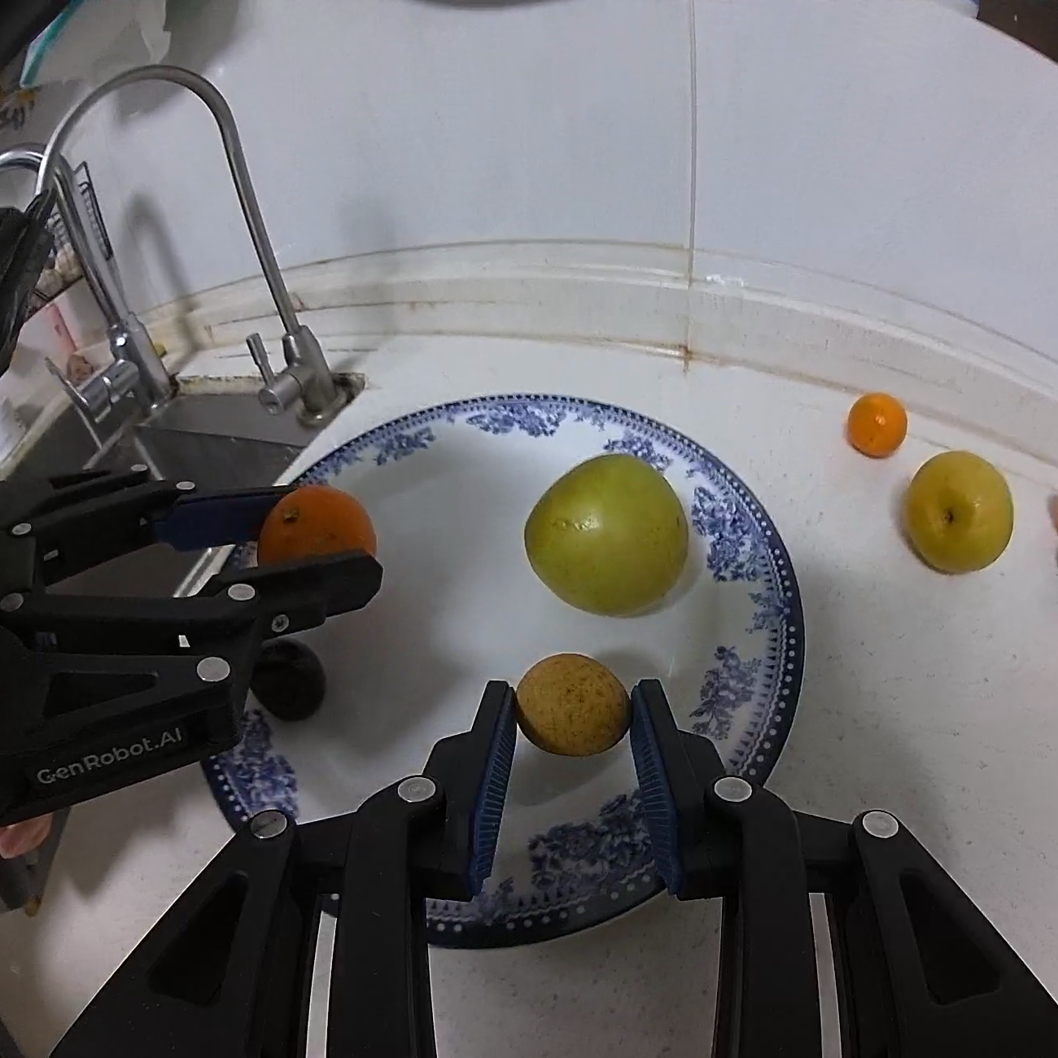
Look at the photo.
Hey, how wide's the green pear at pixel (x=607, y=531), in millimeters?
46 millimeters.
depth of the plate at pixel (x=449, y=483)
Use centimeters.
20.7 centimeters.
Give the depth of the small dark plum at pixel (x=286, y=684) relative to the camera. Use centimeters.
13.3 centimeters.
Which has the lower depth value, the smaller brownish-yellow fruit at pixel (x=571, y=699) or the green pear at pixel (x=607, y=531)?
The smaller brownish-yellow fruit.
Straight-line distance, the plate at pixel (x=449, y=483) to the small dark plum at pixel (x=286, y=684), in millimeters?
108 millimeters.
